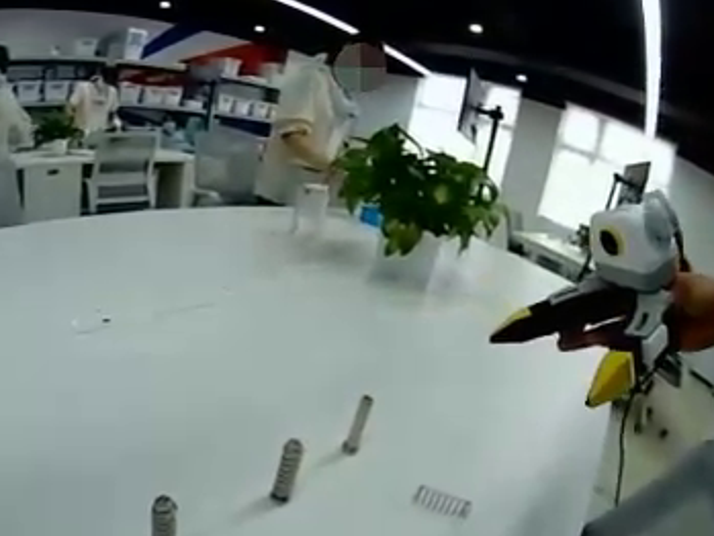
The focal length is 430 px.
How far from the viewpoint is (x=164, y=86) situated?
5022 millimetres

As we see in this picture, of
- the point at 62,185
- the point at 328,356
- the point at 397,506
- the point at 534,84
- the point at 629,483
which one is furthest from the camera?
the point at 534,84

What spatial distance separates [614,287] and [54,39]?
19.617ft

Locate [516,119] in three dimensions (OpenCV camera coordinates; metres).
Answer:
(2.281, -2.178, 5.620)

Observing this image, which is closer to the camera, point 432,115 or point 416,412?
point 416,412

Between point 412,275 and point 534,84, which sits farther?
point 534,84

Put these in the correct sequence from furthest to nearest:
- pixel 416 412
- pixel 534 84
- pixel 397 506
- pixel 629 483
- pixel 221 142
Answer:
pixel 534 84
pixel 221 142
pixel 629 483
pixel 416 412
pixel 397 506

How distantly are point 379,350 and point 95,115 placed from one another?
447.7 centimetres

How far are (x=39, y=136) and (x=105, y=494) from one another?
12.112 ft

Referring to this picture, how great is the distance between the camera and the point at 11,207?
0.995 meters

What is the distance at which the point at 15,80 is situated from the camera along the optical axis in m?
3.709

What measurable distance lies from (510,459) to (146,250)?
0.738 meters

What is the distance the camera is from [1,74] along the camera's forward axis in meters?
1.593

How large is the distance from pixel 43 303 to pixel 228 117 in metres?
5.639

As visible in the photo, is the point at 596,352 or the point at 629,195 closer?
the point at 596,352

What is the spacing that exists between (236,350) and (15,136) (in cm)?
228.4

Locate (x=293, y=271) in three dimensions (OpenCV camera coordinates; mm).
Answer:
(-126, 5, 859)

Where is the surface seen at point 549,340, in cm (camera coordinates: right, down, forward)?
(43.4, 13.8, 89.3)

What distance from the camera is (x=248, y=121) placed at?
5724mm

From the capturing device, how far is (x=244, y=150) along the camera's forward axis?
3.196m

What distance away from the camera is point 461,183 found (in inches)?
34.10

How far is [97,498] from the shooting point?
239 mm

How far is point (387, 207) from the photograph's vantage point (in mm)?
894
